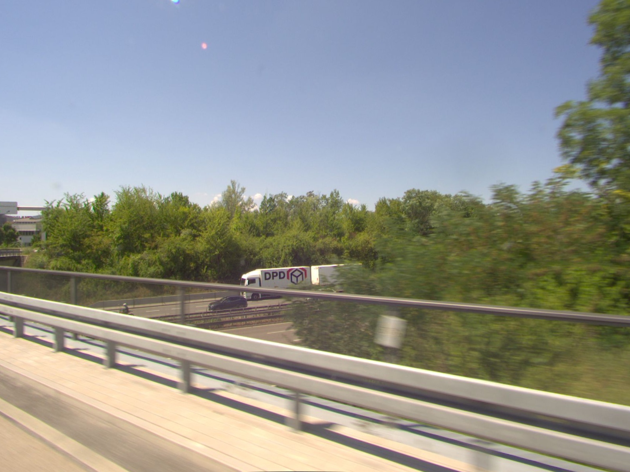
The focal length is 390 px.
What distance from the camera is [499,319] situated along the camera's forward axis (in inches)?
238

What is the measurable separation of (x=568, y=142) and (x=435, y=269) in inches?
161

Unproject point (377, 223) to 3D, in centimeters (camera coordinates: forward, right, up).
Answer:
(7394, 1172, 224)

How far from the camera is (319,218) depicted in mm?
70649

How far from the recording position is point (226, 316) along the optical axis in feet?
118

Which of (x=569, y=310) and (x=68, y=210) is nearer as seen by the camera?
(x=569, y=310)

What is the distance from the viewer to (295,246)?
60512 millimetres

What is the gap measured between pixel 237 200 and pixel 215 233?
17.4m

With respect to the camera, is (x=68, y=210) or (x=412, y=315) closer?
(x=412, y=315)

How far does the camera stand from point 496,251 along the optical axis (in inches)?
390

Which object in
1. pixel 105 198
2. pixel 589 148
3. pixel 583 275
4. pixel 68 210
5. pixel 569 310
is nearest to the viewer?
pixel 569 310

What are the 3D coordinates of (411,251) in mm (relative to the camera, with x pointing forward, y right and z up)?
(8180, 2008, -316)

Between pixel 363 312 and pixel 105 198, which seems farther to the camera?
pixel 105 198

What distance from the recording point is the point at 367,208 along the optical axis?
3080 inches

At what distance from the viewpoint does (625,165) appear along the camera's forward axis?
28.1ft

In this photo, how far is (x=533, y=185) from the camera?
10819 millimetres

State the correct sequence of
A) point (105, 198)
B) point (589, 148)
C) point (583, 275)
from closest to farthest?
point (583, 275)
point (589, 148)
point (105, 198)

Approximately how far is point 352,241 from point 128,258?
3742cm

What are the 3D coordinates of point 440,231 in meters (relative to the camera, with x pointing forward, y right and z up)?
(8.94, 2.84, 0.10)

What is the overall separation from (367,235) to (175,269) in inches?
1387

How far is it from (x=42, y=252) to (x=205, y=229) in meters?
26.5

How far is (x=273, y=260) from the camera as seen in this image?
197 feet

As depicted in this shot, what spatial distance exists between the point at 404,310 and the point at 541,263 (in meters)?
3.46
